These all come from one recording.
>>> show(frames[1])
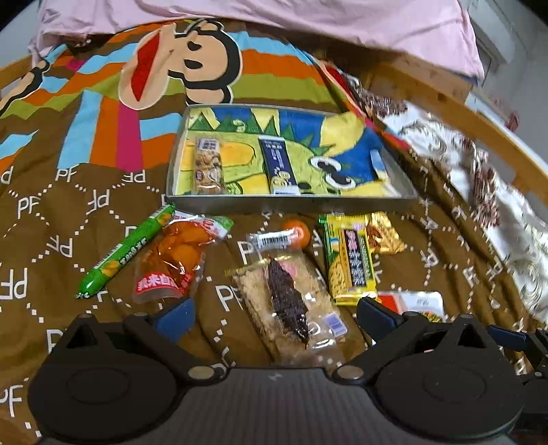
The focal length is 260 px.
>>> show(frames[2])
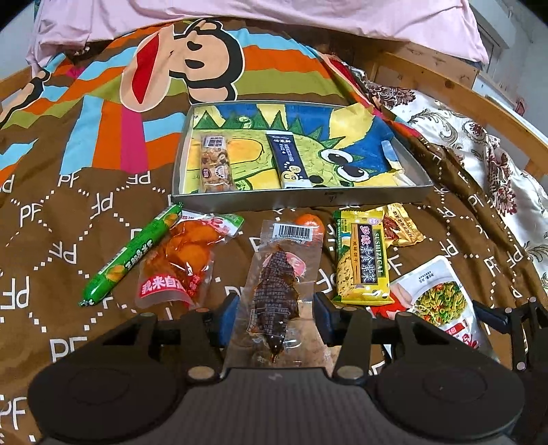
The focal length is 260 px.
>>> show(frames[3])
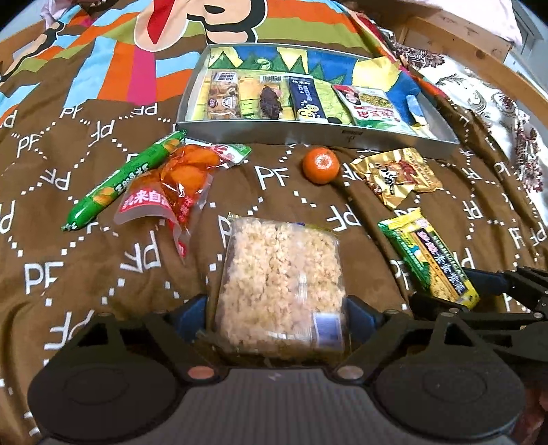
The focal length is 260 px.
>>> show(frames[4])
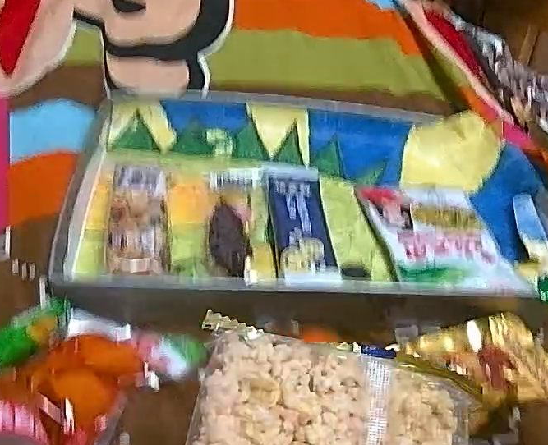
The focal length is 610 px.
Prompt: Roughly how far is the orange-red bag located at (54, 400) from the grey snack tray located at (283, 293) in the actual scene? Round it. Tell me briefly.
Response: Roughly 14 cm.

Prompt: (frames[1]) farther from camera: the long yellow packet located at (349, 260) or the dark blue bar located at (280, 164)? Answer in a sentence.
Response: The dark blue bar is farther.

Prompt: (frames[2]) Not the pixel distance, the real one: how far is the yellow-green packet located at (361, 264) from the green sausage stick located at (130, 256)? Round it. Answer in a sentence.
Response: It's about 22 cm.

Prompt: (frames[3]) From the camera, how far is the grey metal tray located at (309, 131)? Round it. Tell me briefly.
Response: Looks like 25 cm.

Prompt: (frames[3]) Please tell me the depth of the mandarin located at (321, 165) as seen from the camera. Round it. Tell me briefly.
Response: About 22 cm from the camera.

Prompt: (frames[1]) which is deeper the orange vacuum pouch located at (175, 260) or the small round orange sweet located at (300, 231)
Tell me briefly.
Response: The small round orange sweet, I'd say.

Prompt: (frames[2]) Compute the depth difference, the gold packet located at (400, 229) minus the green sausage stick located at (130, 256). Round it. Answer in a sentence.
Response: The gold packet located at (400, 229) is 9 cm farther back.

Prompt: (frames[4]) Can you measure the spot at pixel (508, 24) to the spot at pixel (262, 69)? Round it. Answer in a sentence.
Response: I get 53 cm.

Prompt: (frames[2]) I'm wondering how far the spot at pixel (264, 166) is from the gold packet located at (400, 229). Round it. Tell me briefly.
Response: Looks like 20 cm.

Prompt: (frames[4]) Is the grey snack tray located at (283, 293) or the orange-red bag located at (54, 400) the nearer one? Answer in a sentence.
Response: That would be the orange-red bag.

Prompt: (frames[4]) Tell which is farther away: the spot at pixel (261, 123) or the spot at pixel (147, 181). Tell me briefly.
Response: The spot at pixel (261, 123), by depth.

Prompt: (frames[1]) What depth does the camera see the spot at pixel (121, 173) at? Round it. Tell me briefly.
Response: Looks like 28 cm.

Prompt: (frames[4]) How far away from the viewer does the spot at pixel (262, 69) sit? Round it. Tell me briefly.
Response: Roughly 61 cm from the viewpoint.

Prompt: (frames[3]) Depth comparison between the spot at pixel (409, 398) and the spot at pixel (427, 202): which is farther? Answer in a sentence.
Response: That's the spot at pixel (427, 202).

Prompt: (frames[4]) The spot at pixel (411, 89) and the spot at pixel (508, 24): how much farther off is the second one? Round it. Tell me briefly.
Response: Approximately 29 cm.

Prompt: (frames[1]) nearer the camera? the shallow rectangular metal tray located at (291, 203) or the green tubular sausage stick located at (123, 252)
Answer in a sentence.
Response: The green tubular sausage stick is nearer the lens.

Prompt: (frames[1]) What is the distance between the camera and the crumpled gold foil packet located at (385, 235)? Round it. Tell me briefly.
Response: Somewhere near 31 cm.

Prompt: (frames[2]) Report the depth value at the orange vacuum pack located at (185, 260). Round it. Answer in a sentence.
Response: It's about 19 cm away.

